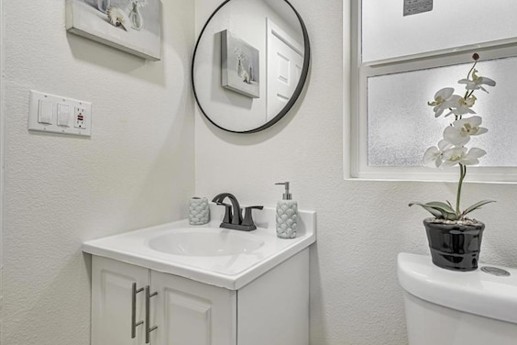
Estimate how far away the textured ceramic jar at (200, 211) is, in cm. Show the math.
Edge pixels: (199, 197), (199, 225)
Actual size ≈ 12.0 cm
Size in the image = 225 − 197 = 28 px
Focal length ≈ 290 px
Depth = focal length × actual size ÷ size in the image = 290 × 12.0 ÷ 28 = 124.3 cm
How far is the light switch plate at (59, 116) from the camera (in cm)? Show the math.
Edge pixels: (28, 110), (91, 116)
Actual size ≈ 18.9 cm
Size in the image = √((91 − 28)² + (116 − 110)²) = 63 px
Depth = focal length × actual size ÷ size in the image = 290 × 18.9 ÷ 63 = 87.0 cm
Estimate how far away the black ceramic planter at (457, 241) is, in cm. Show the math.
Edge pixels: (423, 224), (484, 224)
Actual size ≈ 15.4 cm
Size in the image = 484 − 423 = 61 px
Depth = focal length × actual size ÷ size in the image = 290 × 15.4 ÷ 61 = 73.2 cm
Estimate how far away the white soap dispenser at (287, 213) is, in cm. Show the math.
Edge pixels: (286, 181), (287, 239)
Actual size ≈ 20.2 cm
Size in the image = √((287 − 286)² + (239 − 181)²) = 58 px
Depth = focal length × actual size ÷ size in the image = 290 × 20.2 ÷ 58 = 101.0 cm
